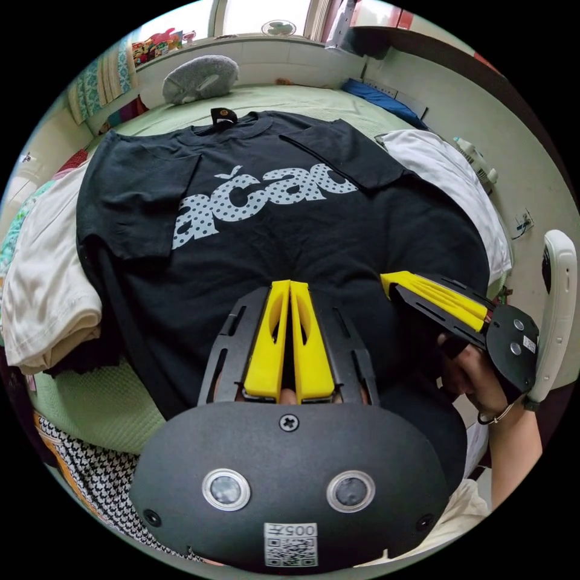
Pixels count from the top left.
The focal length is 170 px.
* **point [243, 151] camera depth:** 271 millimeters.
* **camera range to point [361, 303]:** 205 millimeters.
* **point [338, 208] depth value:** 253 millimeters.
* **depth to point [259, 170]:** 256 millimeters.
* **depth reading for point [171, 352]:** 171 millimeters.
